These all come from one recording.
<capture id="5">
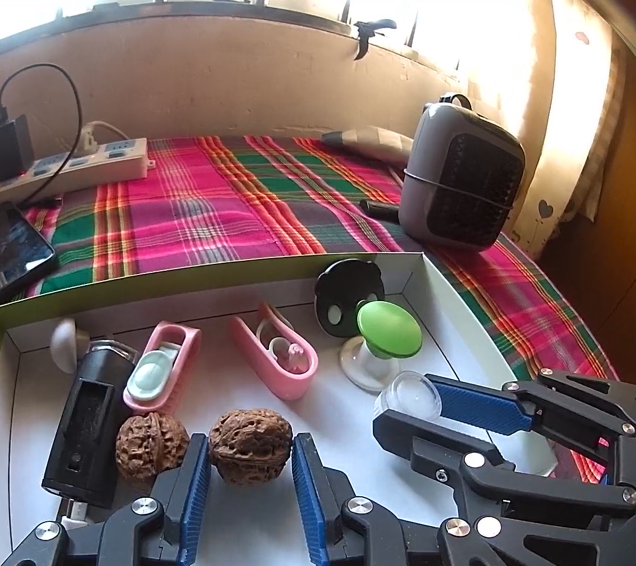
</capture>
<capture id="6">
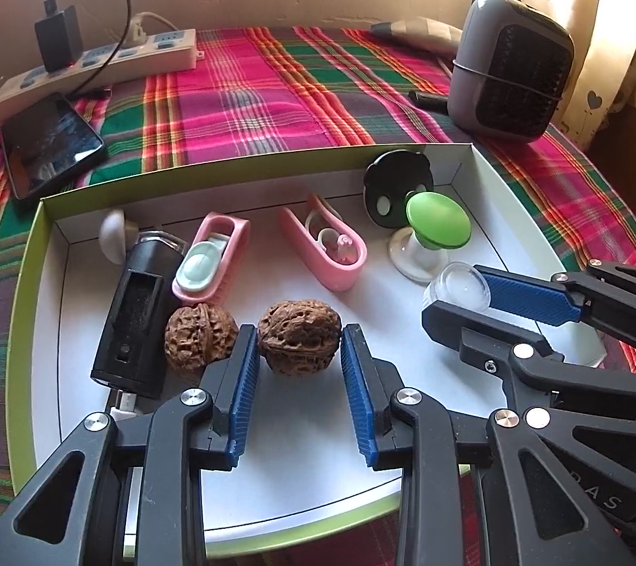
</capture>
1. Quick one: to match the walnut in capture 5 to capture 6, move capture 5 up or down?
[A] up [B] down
A
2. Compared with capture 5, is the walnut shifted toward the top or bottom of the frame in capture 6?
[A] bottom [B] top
B
